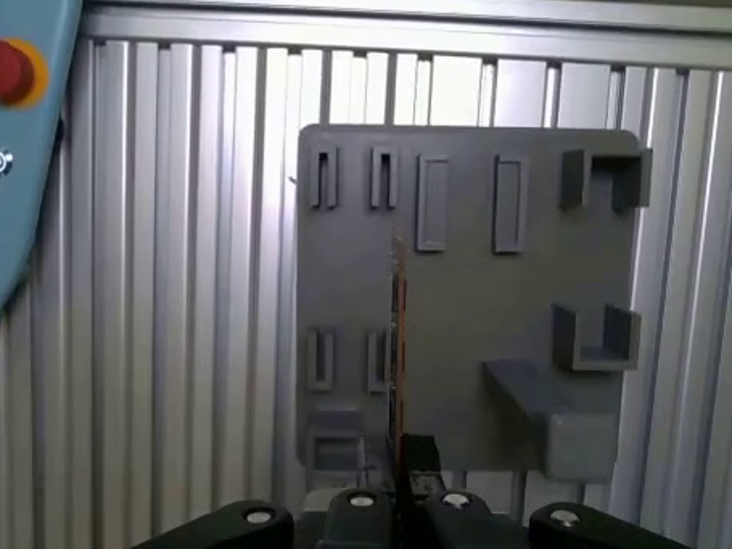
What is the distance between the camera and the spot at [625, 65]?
Its depth is about 15.5 in.
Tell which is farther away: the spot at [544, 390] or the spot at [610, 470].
The spot at [544, 390] is farther.
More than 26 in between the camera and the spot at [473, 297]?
No.
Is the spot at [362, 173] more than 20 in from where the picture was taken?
No.
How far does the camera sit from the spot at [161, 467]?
Roughly 16.1 in from the viewpoint.
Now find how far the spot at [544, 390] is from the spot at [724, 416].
That's roughly 6.6 in.
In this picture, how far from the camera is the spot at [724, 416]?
16.3 in, roughly.
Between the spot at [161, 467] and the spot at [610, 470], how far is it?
About 11.0 in apart.
